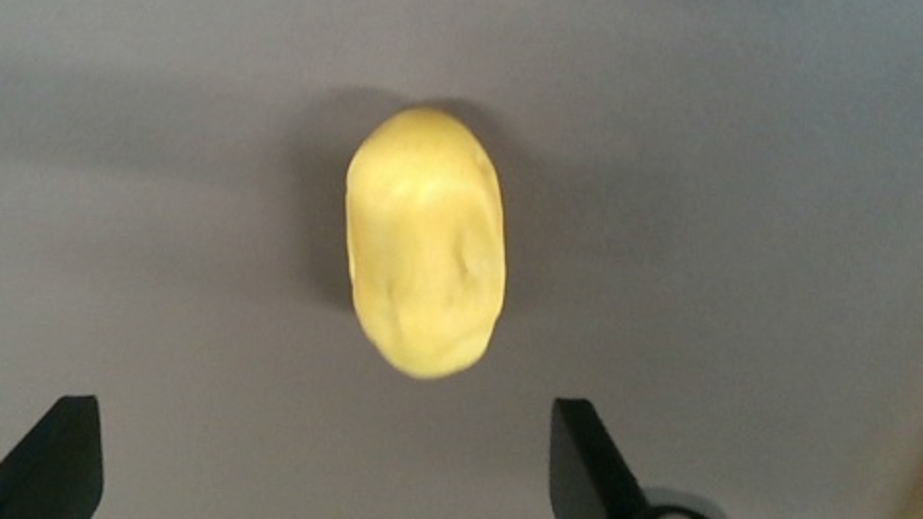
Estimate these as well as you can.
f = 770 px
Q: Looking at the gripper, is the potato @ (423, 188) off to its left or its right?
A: right
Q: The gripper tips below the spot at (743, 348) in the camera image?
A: yes
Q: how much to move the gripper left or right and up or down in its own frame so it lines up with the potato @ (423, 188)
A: 2.3 cm right, 5.0 cm up
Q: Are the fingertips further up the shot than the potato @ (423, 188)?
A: no
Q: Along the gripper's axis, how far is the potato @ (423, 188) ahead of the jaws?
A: 4.8 cm
